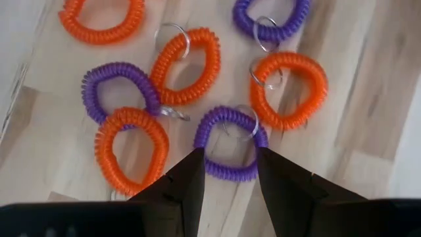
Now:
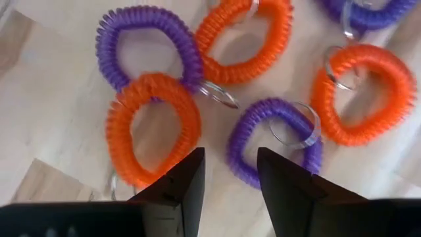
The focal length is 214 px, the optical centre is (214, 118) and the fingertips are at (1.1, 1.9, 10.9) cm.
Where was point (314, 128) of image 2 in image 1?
[256, 122]
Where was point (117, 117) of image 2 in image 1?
[101, 144]
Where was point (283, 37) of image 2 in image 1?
[215, 61]
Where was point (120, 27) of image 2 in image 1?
[97, 81]
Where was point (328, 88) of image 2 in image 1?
[260, 90]
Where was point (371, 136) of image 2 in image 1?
[304, 119]
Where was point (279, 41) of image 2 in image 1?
[214, 64]
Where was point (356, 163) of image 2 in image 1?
[302, 143]
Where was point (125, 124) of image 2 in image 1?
[107, 147]
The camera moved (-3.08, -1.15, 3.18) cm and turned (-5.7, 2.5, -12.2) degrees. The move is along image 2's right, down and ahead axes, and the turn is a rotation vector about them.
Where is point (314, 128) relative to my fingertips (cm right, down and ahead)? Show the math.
Match in image 1: (256, 122)
Lens distortion: small
Corrected for the turn = (256, 122) rotated by (5.7, -2.5, 12.2) degrees = (247, 109)
Shift in x = 247 - 314 = -67 px
Pixels from centre = 247 - 214 = 33 px
Depth = (focal length * move right - pixels from centre * move ahead) / shift = (214 * (-3.08) - 33 * 3.18) / (-67) = (-659.12 - 104.94) / (-67) = -764.06 / (-67) = 11.4 cm
Right of the camera = (x - centre x) * depth / focal length = (314 - 214) * 11.4 / 214 = 5.3 cm
Down from the camera = (y - centre y) * depth / focal length = (128 - 118) * 11.4 / 214 = 0.5 cm
Offset = (right, down, depth) - fingertips = (5.3, 0.5, 11.4) - (1.1, 1.9, 10.9) = (4.2, -1.4, 0.5) cm
Between the fingers? maybe
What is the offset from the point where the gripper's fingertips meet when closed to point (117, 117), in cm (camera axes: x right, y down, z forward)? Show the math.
Match in image 1: (101, 144)
Lens distortion: small
Corrected for the turn = (101, 144) rotated by (5.7, -2.5, 12.2) degrees = (88, 97)
Shift in x = 88 - 117 = -29 px
Pixels from centre = 88 - 214 = -126 px
Depth = (focal length * move right - pixels from centre * move ahead) / shift = (214 * (-3.08) - (-126) * 3.18) / (-29) = (-659.12 - (-400.68)) / (-29) = -258.44 / (-29) = 8.9 cm
Right of the camera = (x - centre x) * depth / focal length = (117 - 214) * 8.9 / 214 = -4.0 cm
Down from the camera = (y - centre y) * depth / focal length = (117 - 118) * 8.9 / 214 = 0.0 cm
Offset = (right, down, depth) - fingertips = (-4.0, 0.0, 8.9) - (1.1, 1.9, 10.9) = (-5.1, -1.9, -2.0) cm
Between the fingers? no
